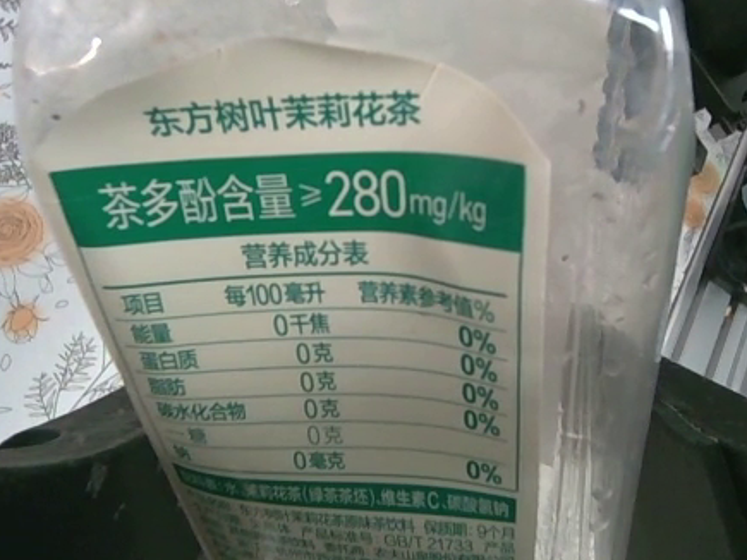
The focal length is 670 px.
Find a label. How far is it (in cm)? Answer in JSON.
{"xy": [306, 225], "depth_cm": 6.3}
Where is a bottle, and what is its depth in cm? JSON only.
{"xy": [352, 79], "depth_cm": 5.8}
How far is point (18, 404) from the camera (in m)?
0.347
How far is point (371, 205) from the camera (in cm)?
6.2
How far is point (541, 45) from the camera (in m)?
0.059
